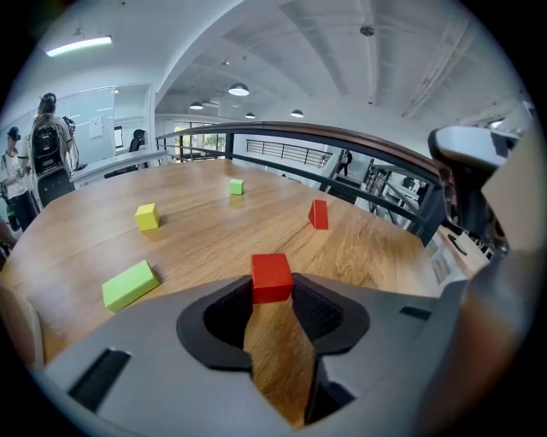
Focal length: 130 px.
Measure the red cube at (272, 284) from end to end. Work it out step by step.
True span ~ 3.4 cm
Endpoints: (271, 253), (274, 302)
Span in the image = sqrt((274 - 271)**2 + (302 - 253)**2) = 49 px
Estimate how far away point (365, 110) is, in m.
3.216
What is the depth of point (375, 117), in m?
3.141
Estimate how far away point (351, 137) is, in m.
0.410
